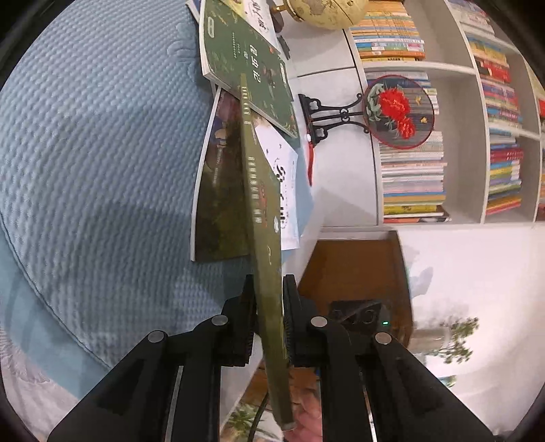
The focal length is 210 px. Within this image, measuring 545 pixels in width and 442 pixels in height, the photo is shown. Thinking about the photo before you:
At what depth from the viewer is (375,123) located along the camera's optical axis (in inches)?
16.95

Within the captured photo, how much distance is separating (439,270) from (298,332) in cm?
74.1

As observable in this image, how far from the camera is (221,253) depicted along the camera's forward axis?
0.179 meters

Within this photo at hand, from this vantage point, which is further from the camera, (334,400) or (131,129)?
(131,129)

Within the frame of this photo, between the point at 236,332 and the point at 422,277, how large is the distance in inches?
26.82

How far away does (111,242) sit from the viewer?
9.3cm

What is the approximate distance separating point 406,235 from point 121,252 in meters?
0.676

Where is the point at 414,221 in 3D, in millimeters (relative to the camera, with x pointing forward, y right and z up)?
(533, 441, 15)

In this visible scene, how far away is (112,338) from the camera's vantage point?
84 mm

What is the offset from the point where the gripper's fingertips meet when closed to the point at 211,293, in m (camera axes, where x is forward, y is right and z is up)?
(0.040, -0.051, -0.023)

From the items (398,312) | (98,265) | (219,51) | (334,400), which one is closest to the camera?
(334,400)

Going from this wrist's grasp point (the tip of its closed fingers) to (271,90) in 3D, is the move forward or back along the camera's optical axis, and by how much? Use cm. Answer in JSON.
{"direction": "forward", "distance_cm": 10.5}

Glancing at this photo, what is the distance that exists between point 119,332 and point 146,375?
71mm

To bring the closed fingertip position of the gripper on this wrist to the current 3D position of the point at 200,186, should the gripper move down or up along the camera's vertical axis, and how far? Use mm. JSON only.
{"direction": "up", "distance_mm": 65}

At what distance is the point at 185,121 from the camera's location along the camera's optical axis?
5.51 inches

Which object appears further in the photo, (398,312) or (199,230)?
(398,312)

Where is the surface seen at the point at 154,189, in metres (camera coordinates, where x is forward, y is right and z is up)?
(0.120, -0.076, 0.024)

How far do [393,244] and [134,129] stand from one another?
2.023 feet

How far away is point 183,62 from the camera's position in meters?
0.126

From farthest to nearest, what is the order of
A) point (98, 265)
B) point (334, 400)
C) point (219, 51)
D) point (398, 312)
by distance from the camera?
point (398, 312), point (219, 51), point (98, 265), point (334, 400)

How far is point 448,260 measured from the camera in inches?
20.00

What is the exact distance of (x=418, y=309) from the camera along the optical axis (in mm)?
634

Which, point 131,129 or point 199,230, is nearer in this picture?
point 131,129

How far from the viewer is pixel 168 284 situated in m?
0.130

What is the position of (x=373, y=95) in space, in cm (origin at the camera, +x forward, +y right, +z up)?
(39.7, 25.6, 32.6)

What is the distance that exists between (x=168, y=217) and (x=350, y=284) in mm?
416

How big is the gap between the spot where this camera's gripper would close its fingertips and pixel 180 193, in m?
0.089
